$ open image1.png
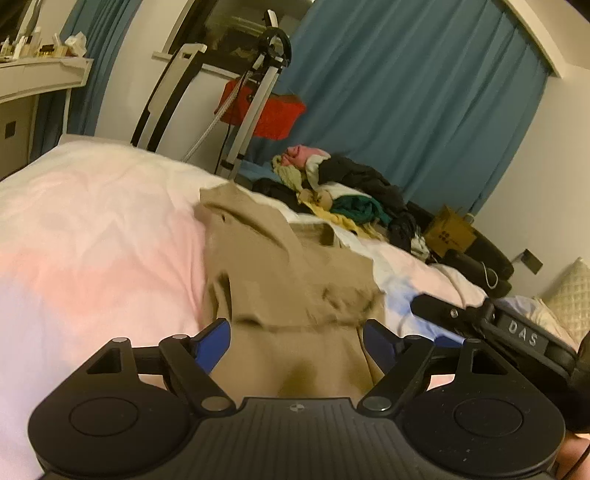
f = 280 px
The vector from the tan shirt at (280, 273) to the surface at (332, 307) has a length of 0.07 m.
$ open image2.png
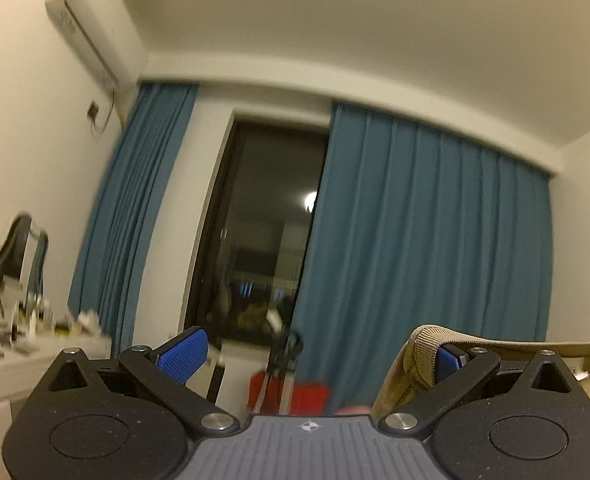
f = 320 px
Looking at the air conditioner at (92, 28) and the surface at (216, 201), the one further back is the surface at (216, 201).
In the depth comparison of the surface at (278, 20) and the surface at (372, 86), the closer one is the surface at (278, 20).
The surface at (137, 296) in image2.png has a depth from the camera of 1.63 m.
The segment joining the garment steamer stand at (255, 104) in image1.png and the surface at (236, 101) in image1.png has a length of 0.13 m.
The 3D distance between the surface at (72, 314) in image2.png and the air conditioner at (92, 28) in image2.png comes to 1.56 m.
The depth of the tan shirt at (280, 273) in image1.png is 0.29 m.
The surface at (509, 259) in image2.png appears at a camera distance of 1.67 m.
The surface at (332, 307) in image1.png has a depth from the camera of 0.29 m.
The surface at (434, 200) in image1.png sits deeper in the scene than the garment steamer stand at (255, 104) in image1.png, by 0.86 m.
